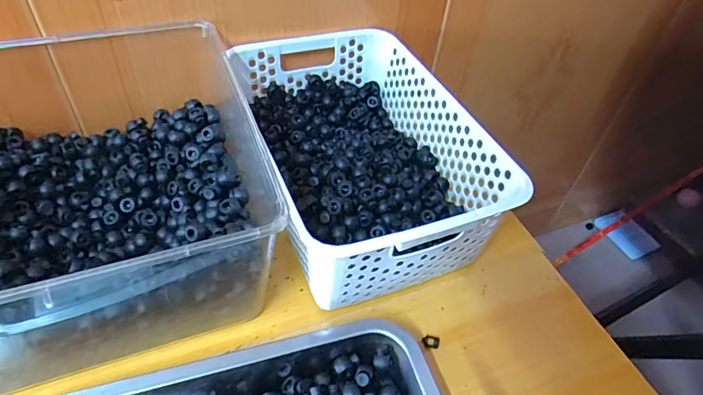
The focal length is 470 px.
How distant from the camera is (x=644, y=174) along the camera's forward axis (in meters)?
1.107

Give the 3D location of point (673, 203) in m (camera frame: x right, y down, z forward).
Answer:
(0.764, 0.014, 1.124)

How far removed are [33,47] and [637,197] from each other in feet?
4.056

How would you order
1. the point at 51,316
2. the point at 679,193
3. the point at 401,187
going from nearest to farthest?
the point at 51,316, the point at 401,187, the point at 679,193

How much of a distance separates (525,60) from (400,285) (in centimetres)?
43.4

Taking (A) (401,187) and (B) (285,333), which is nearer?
(B) (285,333)

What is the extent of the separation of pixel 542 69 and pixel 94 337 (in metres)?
0.669

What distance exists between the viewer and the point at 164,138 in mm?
480

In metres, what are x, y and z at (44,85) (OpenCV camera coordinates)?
(-0.312, -0.113, 0.476)

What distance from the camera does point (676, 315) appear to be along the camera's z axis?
3.515 feet

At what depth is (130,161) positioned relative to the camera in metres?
0.466

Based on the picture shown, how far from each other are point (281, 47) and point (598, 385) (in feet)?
1.502

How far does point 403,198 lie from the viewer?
1.509 ft

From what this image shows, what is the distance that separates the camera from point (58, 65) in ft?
1.538

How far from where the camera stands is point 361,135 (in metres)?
0.543

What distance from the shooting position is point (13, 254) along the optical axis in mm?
392

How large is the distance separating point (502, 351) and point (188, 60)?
429 mm

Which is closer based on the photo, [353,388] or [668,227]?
[353,388]

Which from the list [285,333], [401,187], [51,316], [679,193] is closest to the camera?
[51,316]

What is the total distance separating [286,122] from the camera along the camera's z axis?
1.786 feet

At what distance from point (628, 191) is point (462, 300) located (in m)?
0.914

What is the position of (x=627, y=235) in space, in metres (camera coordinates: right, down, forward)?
(0.713, 0.098, 1.223)
